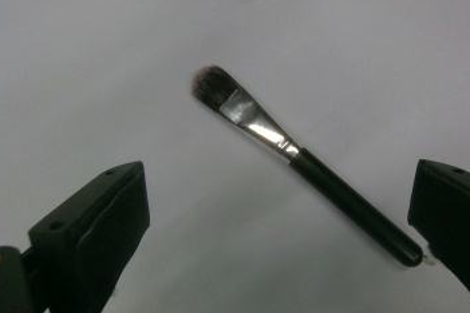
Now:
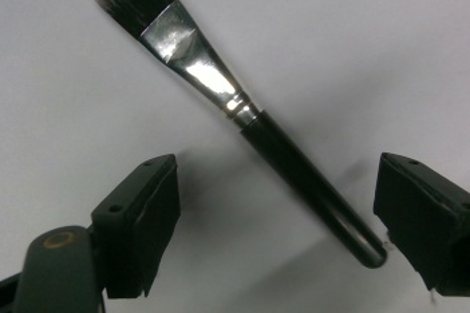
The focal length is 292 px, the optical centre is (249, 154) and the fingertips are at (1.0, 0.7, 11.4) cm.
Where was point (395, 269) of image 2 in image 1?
[435, 271]
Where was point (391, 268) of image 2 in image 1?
[431, 269]
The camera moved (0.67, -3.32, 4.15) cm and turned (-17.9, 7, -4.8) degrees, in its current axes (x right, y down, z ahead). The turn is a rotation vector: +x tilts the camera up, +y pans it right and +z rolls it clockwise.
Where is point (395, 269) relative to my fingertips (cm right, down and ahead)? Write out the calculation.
Match in image 1: (435, 271)
Lens distortion: small
With the camera's turn undone = (435, 271) rotated by (17.9, -7, 4.8) degrees = (372, 182)
Disparity in y = 182 − 269 = -87 px
Pixels from centre = 182 − 154 = 28 px
Depth = (focal length × move down − pixels from centre × move ahead) / disparity = (292 × (-3.32) − 28 × 4.15) / (-87) = (-969.44 − 116.2) / (-87) = -1085.64 / (-87) = 12.5 cm
Right of the camera ≈ 6.4 cm
Down from the camera ≈ 5.0 cm
Offset = (right, down, depth) − fingertips = (6.4, 5.0, 12.5) − (1.0, 0.7, 11.4) = (5.4, 4.3, 1.1) cm
Would the fingertips close on that exact spot? no
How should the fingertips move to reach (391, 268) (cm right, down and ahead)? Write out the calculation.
Match in image 1: (431, 269)
Lens distortion: small
With the camera's turn undone = (431, 269) rotated by (17.9, -7, 4.8) degrees = (369, 180)
Disparity in y = 180 − 268 = -88 px
Pixels from centre = 180 − 154 = 26 px
Depth = (focal length × move down − pixels from centre × move ahead) / disparity = (292 × (-3.32) − 26 × 4.15) / (-88) = (-969.44 − 107.9) / (-88) = -1077.34 / (-88) = 12.2 cm
Right of the camera = (x − centre x) × depth / focal length = (391 − 249) × 12.2 / 292 = 5.9 cm
Down from the camera = (y − centre y) × depth / focal length = (268 − 154) × 12.2 / 292 = 4.8 cm
Offset = (right, down, depth) − fingertips = (5.9, 4.8, 12.2) − (1.0, 0.7, 11.4) = (4.9, 4.1, 0.8) cm
Would the fingertips close on that exact spot? no
